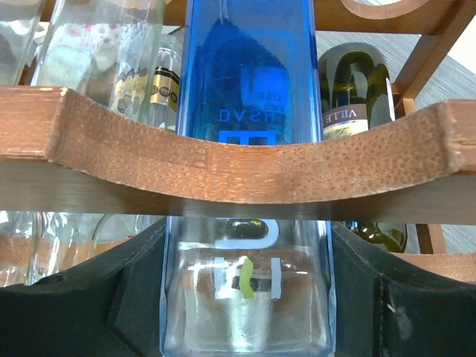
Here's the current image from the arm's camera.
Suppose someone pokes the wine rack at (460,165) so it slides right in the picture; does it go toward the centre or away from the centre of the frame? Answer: away from the centre
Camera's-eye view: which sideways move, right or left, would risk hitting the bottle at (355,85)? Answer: right
